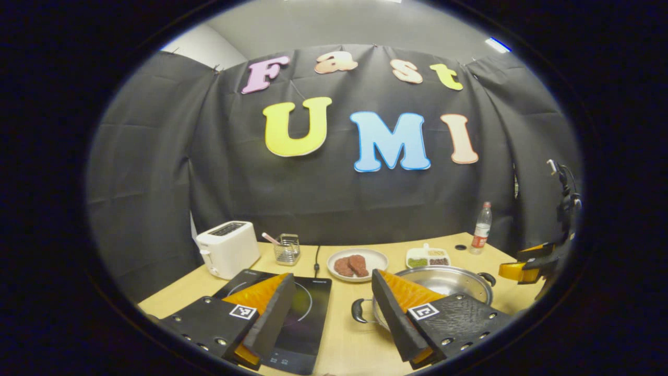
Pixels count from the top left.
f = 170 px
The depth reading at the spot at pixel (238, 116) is 76.6 centimeters.
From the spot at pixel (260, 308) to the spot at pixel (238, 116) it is 103.4 centimeters.
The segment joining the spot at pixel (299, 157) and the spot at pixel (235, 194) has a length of 42.0 centimeters.
